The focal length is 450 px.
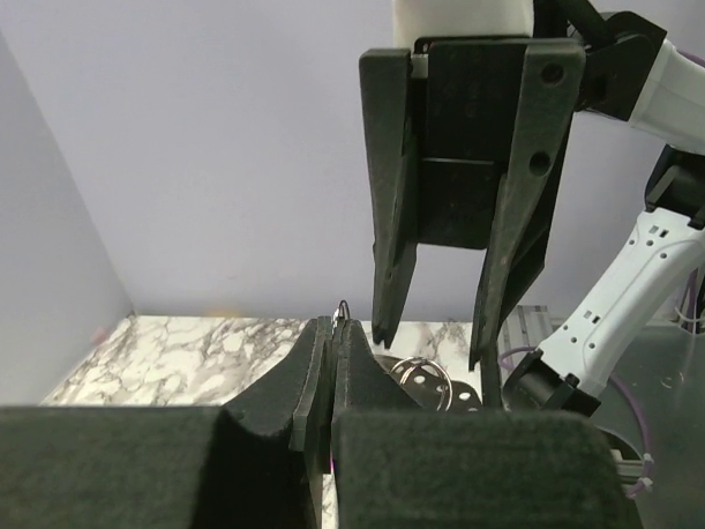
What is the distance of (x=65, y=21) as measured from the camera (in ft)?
2.235

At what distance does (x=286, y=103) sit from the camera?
2.252ft

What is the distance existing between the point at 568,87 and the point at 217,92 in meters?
0.636

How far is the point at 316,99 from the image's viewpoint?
674mm

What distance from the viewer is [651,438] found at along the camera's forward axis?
546mm

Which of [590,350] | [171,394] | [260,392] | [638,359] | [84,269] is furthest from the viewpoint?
[84,269]

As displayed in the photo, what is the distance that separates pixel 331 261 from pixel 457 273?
22.4 centimetres

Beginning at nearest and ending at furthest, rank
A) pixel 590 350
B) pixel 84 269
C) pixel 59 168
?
pixel 590 350
pixel 59 168
pixel 84 269

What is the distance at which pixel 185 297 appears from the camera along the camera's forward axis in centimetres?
93.4

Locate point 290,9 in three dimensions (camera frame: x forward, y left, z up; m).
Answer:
(0.614, 0.084, 0.344)

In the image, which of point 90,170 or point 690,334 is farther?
point 90,170

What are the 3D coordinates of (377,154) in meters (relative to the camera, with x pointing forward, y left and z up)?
(0.195, -0.011, 0.047)

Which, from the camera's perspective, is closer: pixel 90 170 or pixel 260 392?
pixel 260 392

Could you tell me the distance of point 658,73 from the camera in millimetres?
298

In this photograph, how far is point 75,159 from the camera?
0.808m

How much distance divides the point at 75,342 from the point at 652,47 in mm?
933

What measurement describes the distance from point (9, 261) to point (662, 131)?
0.866m

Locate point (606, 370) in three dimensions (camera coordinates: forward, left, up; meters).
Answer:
(0.445, -0.254, -0.106)

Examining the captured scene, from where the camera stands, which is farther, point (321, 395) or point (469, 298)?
point (469, 298)

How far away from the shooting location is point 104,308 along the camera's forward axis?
90.0 cm

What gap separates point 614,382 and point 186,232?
0.751m

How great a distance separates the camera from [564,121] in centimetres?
16.9

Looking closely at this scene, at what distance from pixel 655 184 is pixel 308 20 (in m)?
0.473
